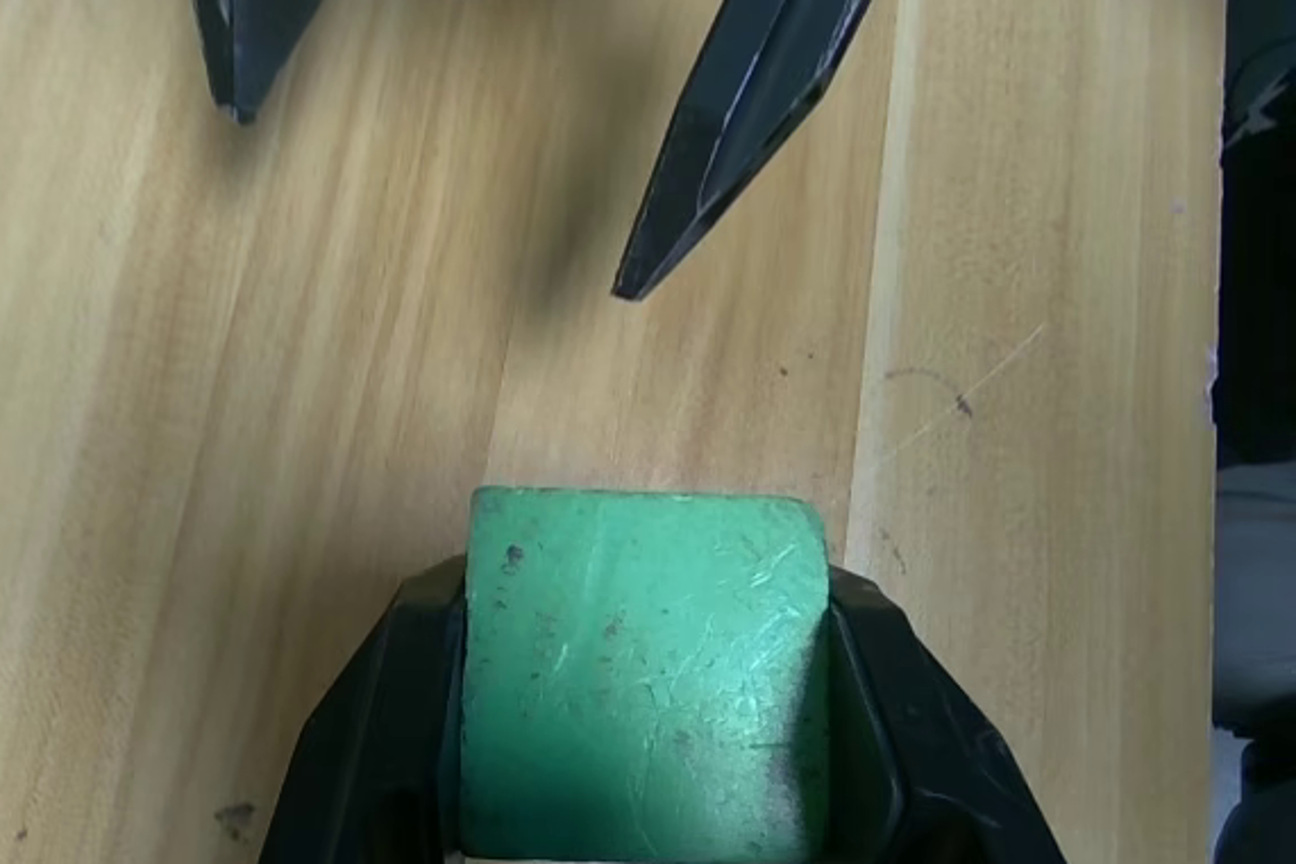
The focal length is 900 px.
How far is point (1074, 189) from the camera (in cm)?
22.1
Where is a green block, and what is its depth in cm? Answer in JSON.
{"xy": [645, 672], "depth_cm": 9.5}
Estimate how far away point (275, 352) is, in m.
0.188
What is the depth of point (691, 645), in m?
0.096
